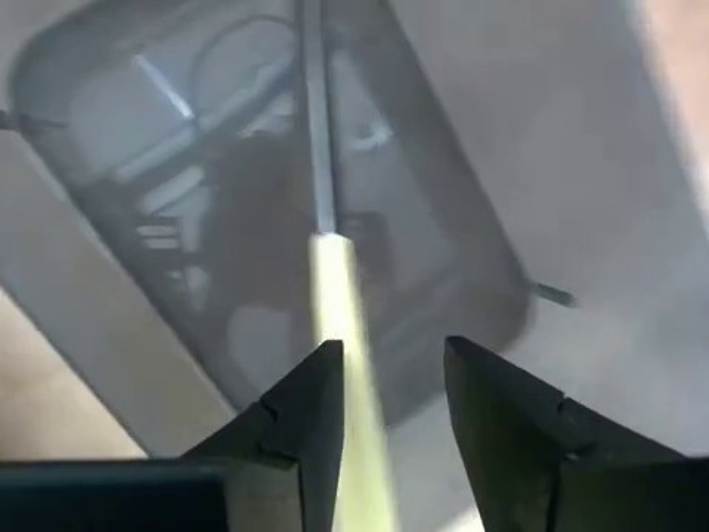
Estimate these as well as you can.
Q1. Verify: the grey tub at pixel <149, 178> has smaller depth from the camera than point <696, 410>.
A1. yes

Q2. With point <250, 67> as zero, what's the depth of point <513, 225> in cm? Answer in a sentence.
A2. The depth of point <513, 225> exceeds that of point <250, 67> by 3.1 cm.

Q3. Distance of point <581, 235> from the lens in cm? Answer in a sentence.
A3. The camera is separated from point <581, 235> by 18.9 cm.

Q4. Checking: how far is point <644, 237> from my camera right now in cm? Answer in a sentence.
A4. From where the picture was taken, point <644, 237> is about 19.6 cm away.

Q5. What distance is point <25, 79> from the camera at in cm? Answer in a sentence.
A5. Relative to the camera, point <25, 79> sits at a depth of 13.8 cm.

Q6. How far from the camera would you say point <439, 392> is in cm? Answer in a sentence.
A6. In this image, the depth of point <439, 392> is roughly 18.8 cm.

